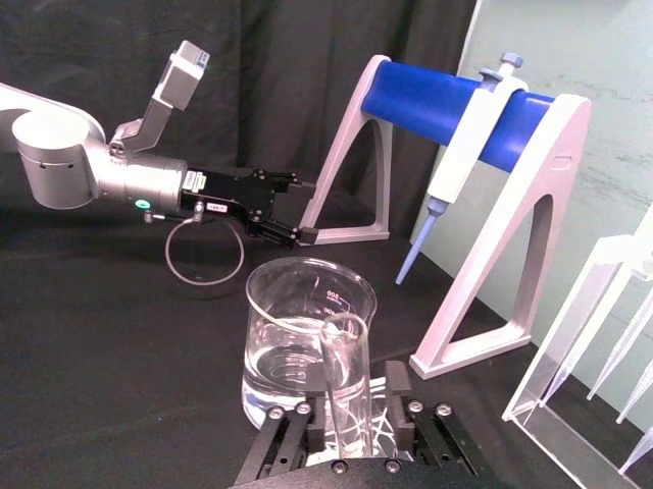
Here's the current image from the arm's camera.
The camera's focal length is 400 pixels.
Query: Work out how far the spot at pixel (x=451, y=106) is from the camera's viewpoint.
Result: Around 418 mm.
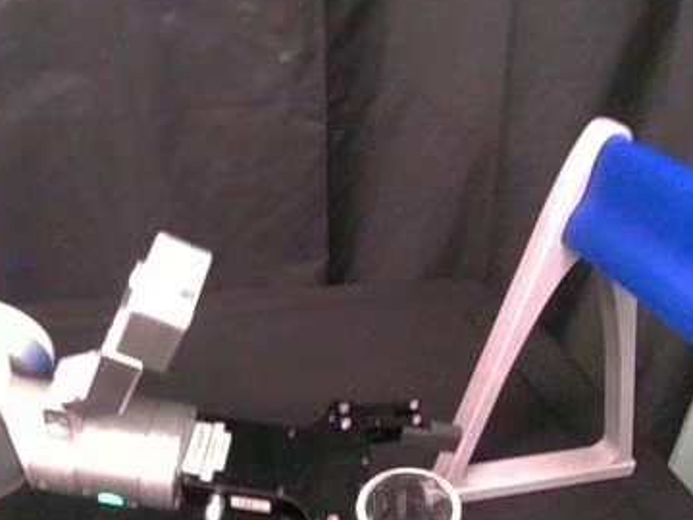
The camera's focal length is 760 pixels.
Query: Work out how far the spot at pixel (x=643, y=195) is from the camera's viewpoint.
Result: Around 414 mm.
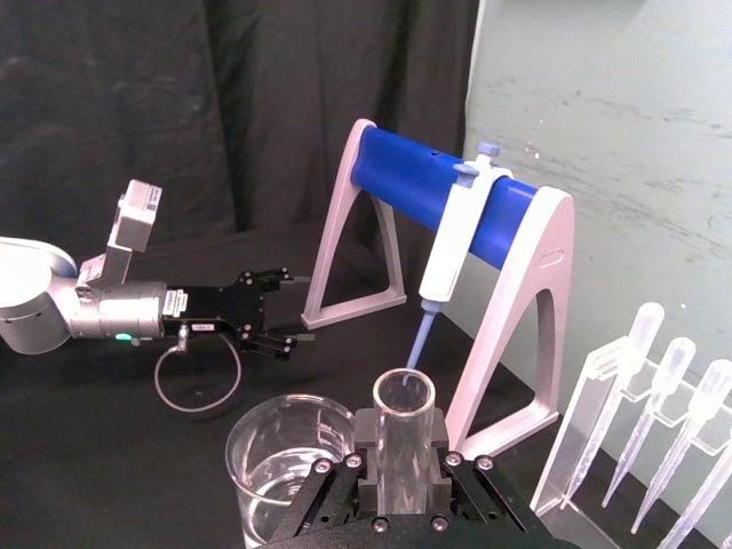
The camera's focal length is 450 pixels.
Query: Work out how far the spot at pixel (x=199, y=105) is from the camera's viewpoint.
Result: Around 763 mm.
